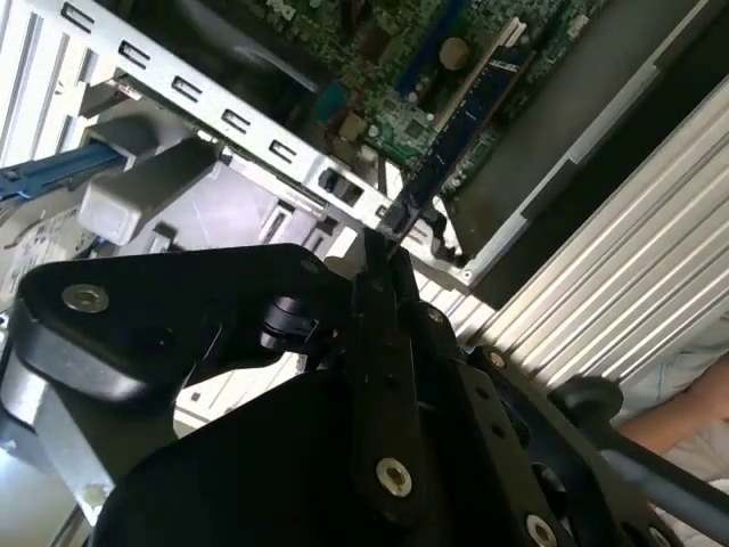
> How much distance separates the camera from the ram near column 460, row 120?
5.8 inches
> Who's farther from the camera here, the point at column 148, row 418 or the point at column 655, row 418?
the point at column 655, row 418
> How far are the ram near column 460, row 120 and the point at column 677, row 341 from each other?
16.5 inches
> What's the z-distance of the point at column 677, row 341 from the camera?
17.3 inches
> How far apart are the point at column 311, row 245 and the point at column 148, row 418 in real space, point to point?
12.2 inches
> Any idea how far the point at column 407, row 463 is from the point at column 198, row 101?
6.6 inches
> Distance of the point at column 198, row 101 from the lens?
7.1 inches
